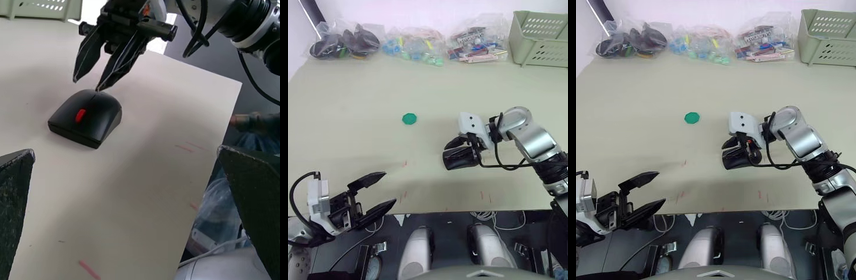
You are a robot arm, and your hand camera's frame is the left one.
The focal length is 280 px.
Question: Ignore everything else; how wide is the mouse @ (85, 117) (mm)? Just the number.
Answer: 58

